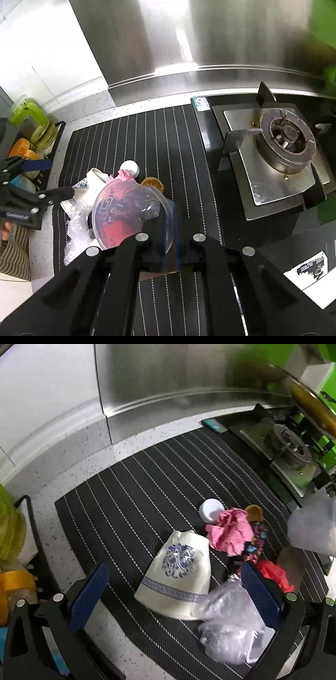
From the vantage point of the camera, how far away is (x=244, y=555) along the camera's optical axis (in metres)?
0.159

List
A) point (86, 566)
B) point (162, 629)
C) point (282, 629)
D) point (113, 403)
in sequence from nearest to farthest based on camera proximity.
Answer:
1. point (282, 629)
2. point (162, 629)
3. point (86, 566)
4. point (113, 403)

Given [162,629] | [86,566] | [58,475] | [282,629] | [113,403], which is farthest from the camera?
[58,475]

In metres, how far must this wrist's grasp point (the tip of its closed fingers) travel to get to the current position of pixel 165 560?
0.031

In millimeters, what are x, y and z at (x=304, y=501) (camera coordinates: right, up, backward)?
(266, 25, -227)

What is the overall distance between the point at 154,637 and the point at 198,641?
0.171ft

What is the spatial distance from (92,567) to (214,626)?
0.149m

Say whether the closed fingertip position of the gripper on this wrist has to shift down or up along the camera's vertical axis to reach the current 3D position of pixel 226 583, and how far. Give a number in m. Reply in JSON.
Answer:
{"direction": "down", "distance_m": 0.025}

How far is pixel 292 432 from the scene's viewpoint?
268 millimetres

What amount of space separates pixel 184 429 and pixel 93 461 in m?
0.176

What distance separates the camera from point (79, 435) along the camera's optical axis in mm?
186

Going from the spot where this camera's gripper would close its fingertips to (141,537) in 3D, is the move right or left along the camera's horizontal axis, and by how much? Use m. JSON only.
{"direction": "left", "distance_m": 0.036}

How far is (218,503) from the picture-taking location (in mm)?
199

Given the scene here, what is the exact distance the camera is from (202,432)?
10.87 inches

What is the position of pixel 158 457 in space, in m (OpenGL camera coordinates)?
(-0.014, 0.084, -0.238)

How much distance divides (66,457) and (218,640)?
0.313 meters

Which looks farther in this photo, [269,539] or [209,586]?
[269,539]

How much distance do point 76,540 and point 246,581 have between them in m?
0.190

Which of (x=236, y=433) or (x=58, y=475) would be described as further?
(x=236, y=433)

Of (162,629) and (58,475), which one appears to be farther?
(58,475)

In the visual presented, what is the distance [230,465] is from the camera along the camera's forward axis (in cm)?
24.6

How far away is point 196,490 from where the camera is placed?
21.9cm

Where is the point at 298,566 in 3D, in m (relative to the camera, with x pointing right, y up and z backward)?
(0.185, -0.075, -0.159)

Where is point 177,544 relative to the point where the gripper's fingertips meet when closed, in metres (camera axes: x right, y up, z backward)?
(0.003, 0.008, -0.026)

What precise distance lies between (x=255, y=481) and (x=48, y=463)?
0.336m

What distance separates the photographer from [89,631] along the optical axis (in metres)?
0.131

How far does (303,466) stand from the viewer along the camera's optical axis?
9.68 inches
